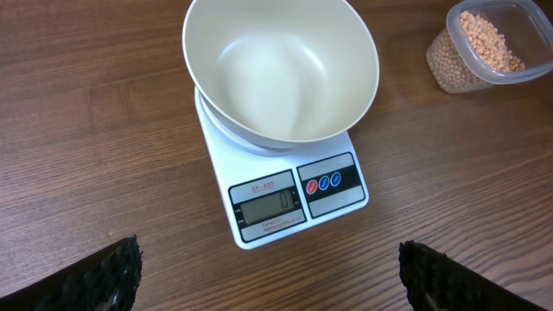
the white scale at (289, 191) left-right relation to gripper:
right
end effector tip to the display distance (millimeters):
180
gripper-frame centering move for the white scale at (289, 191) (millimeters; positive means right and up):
(12, -83)
